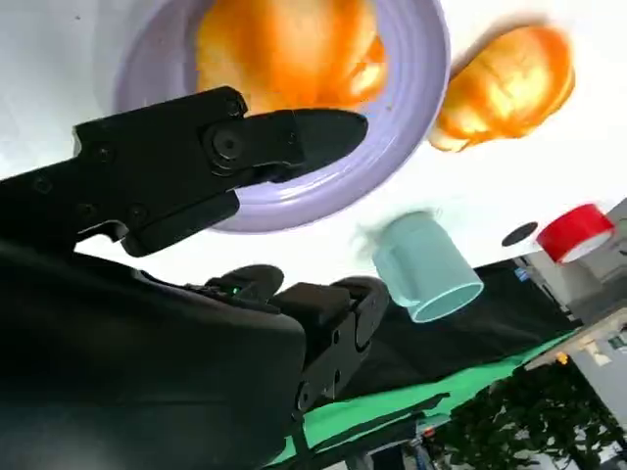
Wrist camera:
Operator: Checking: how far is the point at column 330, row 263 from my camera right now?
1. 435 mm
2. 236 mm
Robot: 1.
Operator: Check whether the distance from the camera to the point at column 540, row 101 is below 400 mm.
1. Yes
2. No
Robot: 1.
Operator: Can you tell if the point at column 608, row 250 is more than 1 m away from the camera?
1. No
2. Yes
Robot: 2.
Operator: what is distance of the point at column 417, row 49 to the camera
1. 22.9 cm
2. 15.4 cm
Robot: 1.
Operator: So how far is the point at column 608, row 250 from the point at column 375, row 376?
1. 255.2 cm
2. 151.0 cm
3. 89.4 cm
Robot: 2.
